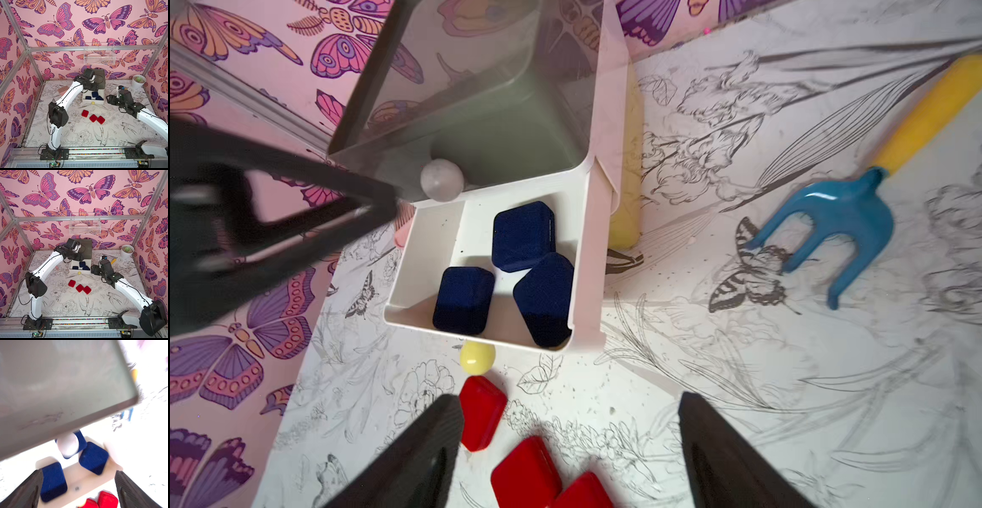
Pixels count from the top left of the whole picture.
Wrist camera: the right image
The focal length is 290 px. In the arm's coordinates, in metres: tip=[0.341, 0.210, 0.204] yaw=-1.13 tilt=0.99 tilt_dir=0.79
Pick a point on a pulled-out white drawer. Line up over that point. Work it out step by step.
Pulled-out white drawer: at (589, 263)
Where the gripper would land: (671, 401)
Error right in the picture ≈ -0.026 m
Error up in the picture ≈ 0.083 m
Picture right, in the arm's axes = (cos(yaw), sin(yaw)) = (cos(-1.13), sin(-1.13)) = (0.427, -0.904)
Picture up, in the arm's axes = (-sin(yaw), cos(yaw)) = (0.904, 0.427)
Move = error right × picture right + error up × picture up = -0.026 × (0.427, -0.904) + 0.083 × (0.904, 0.427) = (0.064, 0.059) m
Target = tip + move = (0.341, 0.210) + (0.064, 0.059) = (0.405, 0.269) m
Distance to move = √(0.064² + 0.059²) = 0.087 m
Lined up before moving (within 0.02 m)? 0.087 ≥ 0.02, so no
